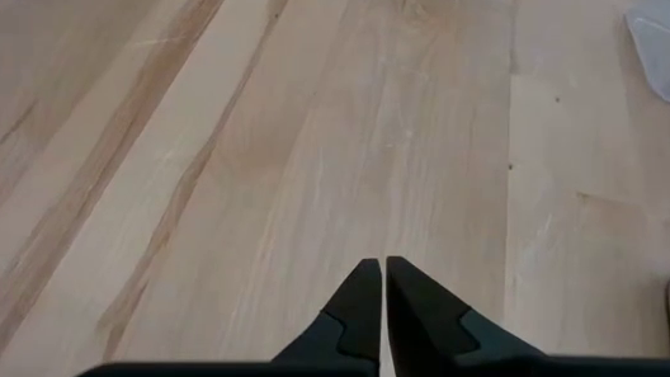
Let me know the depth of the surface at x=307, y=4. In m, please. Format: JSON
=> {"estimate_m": 0.342}
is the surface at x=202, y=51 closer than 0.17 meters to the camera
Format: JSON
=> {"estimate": false}
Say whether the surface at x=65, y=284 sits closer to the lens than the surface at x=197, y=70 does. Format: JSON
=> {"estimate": true}
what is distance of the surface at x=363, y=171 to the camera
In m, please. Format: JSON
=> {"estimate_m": 0.260}
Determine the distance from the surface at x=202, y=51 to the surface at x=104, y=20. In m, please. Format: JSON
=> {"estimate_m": 0.079}
